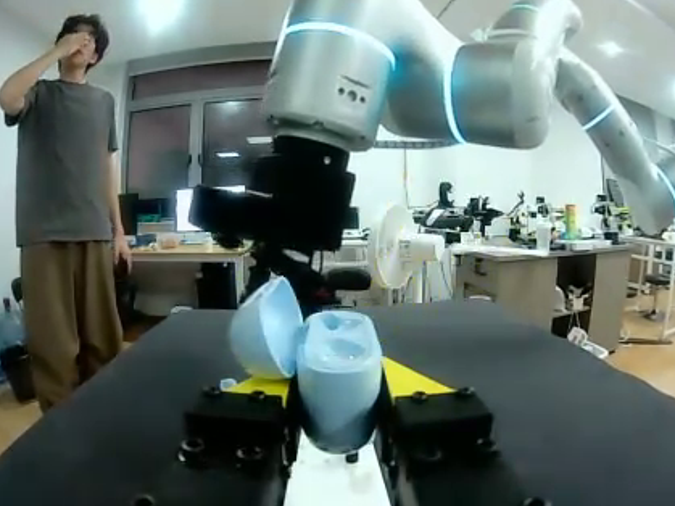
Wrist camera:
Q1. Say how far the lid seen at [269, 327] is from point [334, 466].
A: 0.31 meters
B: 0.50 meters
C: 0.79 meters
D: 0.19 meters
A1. D

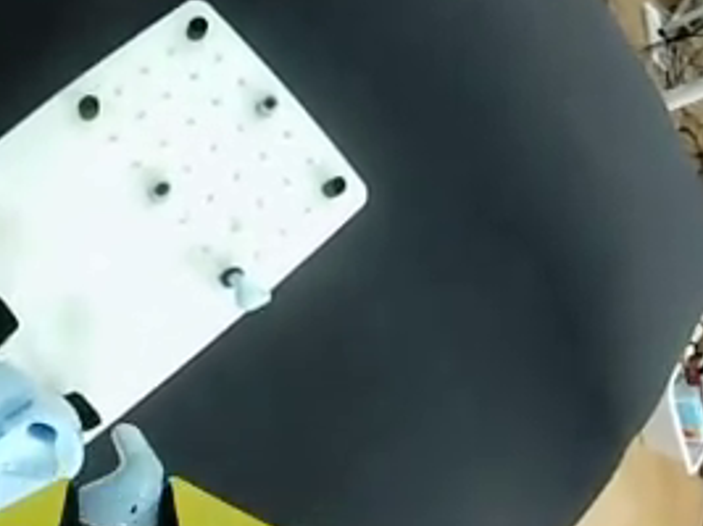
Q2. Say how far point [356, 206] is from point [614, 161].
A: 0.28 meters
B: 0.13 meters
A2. A

